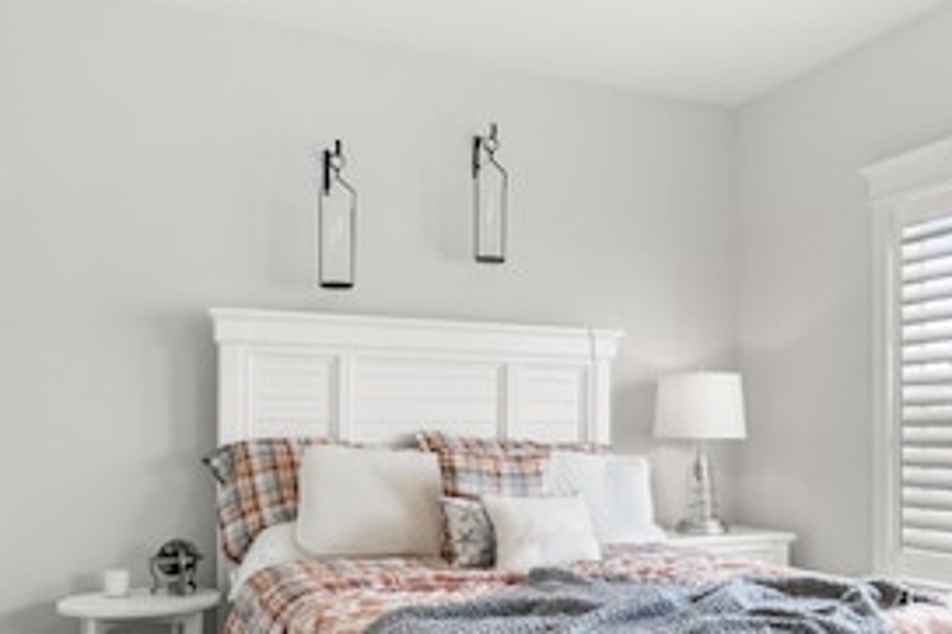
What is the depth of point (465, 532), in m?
3.340
